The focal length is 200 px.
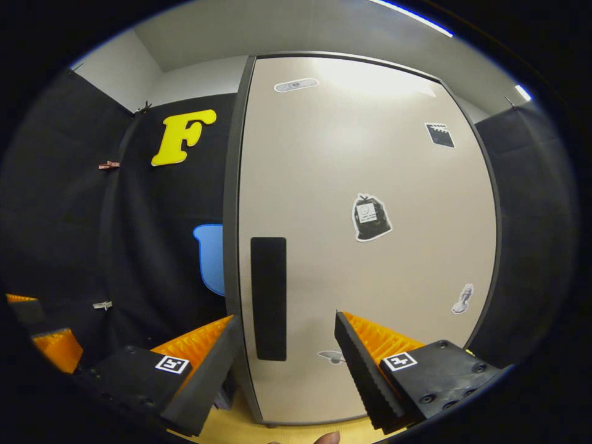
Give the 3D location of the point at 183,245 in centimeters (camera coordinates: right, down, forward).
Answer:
(-34.2, 7.9, 53.0)

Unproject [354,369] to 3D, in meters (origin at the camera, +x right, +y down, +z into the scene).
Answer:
(0.036, 0.097, 0.082)

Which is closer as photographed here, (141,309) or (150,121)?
(141,309)

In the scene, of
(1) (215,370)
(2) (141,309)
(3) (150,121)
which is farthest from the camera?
(3) (150,121)

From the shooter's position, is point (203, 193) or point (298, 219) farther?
point (203, 193)

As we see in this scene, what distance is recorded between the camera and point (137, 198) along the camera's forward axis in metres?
0.574

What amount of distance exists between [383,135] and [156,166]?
77.3cm

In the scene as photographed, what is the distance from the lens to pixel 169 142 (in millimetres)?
623

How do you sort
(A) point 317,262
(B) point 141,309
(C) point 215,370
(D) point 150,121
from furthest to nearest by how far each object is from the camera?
1. (D) point 150,121
2. (B) point 141,309
3. (A) point 317,262
4. (C) point 215,370

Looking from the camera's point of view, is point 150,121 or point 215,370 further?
point 150,121

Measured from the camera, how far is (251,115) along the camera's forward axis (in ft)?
0.656

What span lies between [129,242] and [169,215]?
0.767ft

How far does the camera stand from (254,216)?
0.182m

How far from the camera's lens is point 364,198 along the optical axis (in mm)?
189

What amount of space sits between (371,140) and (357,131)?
1.9cm

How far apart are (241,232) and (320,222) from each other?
0.244 ft

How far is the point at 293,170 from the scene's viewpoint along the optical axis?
0.626ft

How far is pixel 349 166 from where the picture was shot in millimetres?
193

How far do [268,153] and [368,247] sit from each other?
14.7 cm

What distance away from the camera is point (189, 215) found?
0.539 meters

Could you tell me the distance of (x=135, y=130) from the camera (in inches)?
23.15

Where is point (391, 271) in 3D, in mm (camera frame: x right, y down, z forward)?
(98, 56, 179)

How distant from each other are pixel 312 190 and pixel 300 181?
1.6 centimetres
